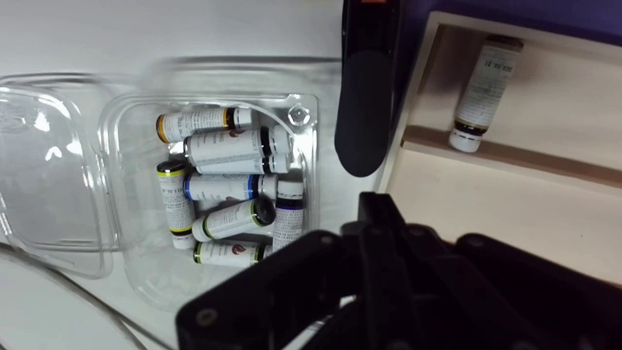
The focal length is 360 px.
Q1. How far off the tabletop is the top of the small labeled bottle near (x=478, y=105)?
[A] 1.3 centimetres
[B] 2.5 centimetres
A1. B

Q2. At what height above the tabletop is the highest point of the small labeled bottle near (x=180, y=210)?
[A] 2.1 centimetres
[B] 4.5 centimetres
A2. A

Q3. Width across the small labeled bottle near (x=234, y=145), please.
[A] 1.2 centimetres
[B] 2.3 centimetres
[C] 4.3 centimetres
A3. B

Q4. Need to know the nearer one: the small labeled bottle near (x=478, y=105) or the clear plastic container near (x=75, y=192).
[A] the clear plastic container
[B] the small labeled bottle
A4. B

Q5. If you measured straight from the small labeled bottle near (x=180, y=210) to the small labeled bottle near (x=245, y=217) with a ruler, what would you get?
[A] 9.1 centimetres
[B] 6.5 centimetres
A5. B

